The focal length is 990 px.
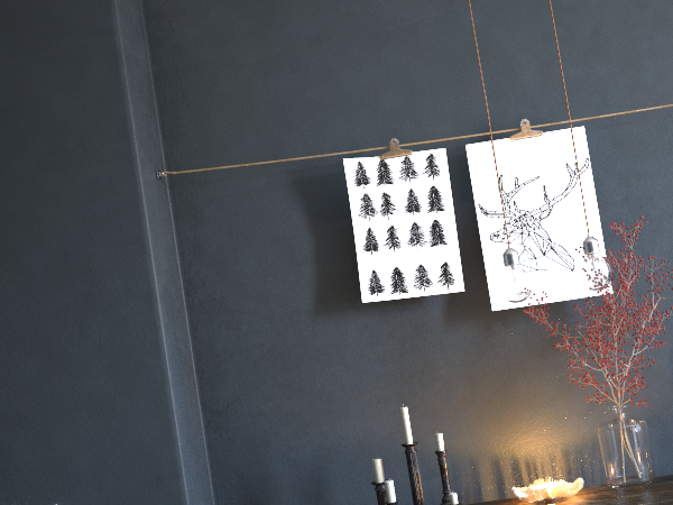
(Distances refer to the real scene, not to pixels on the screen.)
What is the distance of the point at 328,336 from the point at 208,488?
2.48ft

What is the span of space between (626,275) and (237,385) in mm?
1565

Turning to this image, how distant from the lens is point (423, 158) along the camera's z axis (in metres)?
3.81

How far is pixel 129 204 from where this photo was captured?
12.3 ft

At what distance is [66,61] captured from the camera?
3.84m

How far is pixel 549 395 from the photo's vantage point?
3.77 m

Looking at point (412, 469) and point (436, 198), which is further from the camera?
point (436, 198)

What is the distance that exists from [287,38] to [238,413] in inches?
59.1

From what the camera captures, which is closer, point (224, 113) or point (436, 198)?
point (436, 198)

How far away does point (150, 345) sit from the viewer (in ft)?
12.2

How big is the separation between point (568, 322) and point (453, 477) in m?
0.75

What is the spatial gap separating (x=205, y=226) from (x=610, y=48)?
1739mm

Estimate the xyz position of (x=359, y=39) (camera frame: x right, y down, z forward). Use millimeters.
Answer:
(94, -841, 3985)

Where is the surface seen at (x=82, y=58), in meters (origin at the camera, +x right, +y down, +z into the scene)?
(-0.94, -0.72, 3.83)

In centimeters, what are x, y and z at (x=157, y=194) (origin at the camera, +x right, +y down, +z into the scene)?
(-69, -22, 392)

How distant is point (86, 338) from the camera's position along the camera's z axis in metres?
3.74

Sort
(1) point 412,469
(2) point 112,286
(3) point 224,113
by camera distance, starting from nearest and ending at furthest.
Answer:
1. (1) point 412,469
2. (2) point 112,286
3. (3) point 224,113

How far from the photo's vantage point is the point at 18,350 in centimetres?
378

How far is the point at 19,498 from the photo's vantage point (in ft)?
12.2

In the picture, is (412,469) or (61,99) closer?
(412,469)

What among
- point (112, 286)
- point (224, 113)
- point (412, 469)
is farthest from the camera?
point (224, 113)

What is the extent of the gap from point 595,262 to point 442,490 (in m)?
1.19

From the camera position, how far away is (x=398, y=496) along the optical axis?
3.82m
